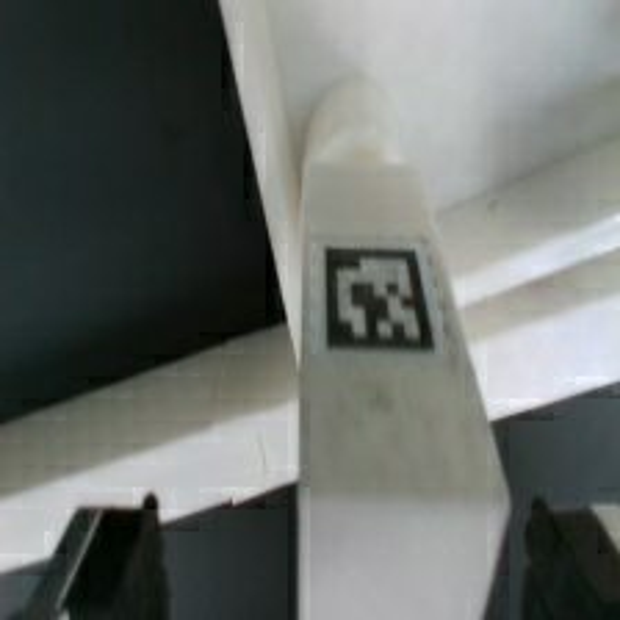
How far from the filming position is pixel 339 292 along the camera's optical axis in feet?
0.29

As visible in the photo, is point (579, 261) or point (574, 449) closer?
point (579, 261)

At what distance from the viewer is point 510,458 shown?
0.634 feet

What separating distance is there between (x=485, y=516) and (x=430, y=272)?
0.115 feet

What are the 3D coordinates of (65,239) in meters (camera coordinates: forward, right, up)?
(0.163, -0.093, 0.014)

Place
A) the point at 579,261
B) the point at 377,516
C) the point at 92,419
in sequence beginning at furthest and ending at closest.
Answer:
the point at 92,419 → the point at 579,261 → the point at 377,516

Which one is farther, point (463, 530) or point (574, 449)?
point (574, 449)

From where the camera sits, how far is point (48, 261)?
0.544 feet

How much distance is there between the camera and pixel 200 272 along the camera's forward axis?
0.548 feet

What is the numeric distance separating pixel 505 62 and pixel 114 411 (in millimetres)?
160

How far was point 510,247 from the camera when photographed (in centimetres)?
13.7

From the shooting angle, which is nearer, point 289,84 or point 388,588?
point 388,588

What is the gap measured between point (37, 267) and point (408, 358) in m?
0.15

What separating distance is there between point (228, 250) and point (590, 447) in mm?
162

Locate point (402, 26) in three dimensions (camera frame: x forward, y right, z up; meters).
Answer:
(0.139, 0.028, 0.050)

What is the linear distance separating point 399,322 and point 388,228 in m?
0.02

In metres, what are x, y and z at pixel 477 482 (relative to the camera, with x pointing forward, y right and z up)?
(0.067, 0.025, -0.015)

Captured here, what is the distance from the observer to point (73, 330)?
17.5 cm

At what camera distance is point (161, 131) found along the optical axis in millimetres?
151

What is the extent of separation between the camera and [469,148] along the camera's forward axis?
15.2cm

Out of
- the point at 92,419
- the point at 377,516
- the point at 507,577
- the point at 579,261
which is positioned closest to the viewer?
the point at 377,516

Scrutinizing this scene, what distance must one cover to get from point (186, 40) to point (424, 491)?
114mm

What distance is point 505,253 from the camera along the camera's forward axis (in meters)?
0.14
